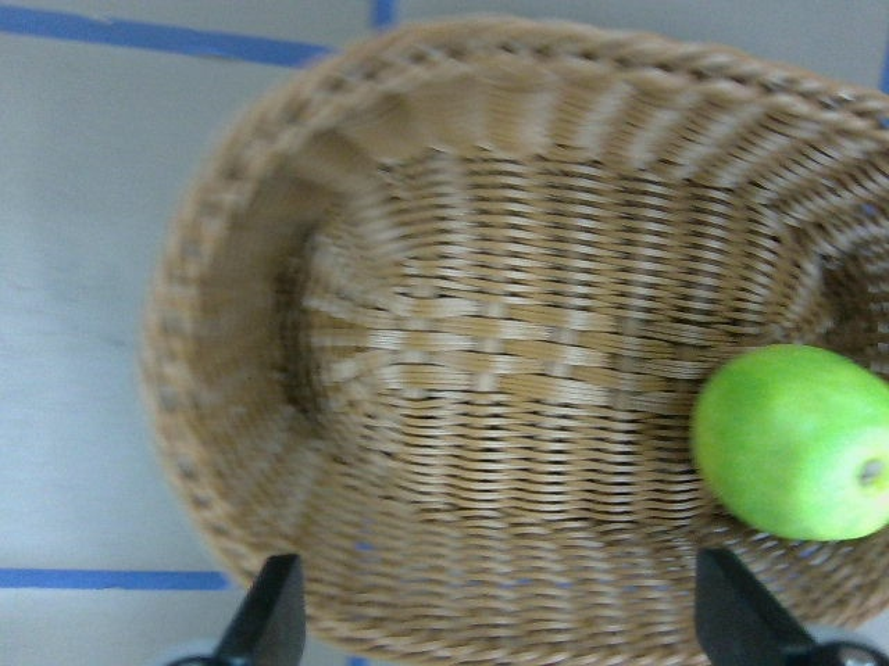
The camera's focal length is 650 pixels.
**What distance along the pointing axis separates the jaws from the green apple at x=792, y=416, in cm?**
Roughly 8.8 centimetres.

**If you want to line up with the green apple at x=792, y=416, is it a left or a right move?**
Right for the green apple at x=792, y=416.

